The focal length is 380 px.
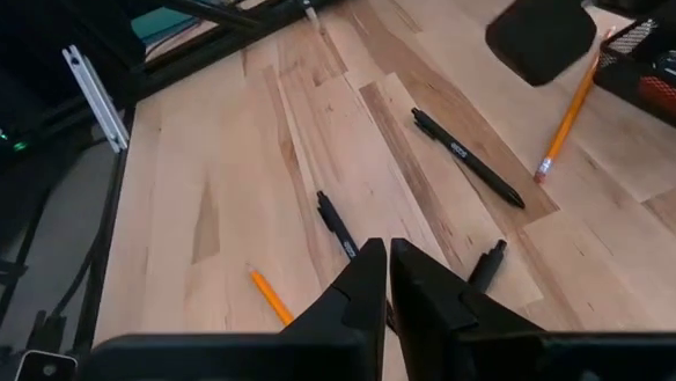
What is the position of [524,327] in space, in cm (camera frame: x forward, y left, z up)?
(5.9, -3.0, -2.2)

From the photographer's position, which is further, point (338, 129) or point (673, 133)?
point (338, 129)

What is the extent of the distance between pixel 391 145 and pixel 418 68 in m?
0.11

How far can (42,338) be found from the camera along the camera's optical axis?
0.32 m

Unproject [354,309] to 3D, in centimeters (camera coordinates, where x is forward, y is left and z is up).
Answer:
(6.5, -0.3, -2.0)

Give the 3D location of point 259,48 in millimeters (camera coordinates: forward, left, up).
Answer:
(547, 112, 206)

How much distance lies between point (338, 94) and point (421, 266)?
356 millimetres

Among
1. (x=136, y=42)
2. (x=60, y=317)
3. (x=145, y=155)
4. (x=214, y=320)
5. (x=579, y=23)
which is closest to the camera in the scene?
(x=579, y=23)

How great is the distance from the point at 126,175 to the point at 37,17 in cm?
23.4

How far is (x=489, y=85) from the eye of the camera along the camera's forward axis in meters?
0.34

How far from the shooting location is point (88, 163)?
1.730 feet

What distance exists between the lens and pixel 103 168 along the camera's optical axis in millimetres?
504

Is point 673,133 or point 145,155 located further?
point 145,155

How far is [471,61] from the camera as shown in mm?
370

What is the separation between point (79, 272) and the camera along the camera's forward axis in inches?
15.46

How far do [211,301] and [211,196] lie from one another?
119 millimetres

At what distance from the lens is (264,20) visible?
21.62 inches

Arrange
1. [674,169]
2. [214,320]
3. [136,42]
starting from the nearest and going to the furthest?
[674,169], [214,320], [136,42]

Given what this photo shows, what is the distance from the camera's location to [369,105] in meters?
0.39

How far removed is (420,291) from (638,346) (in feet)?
0.13

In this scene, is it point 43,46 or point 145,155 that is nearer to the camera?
point 145,155

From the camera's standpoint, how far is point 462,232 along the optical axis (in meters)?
0.27

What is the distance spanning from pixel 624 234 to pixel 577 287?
48 mm
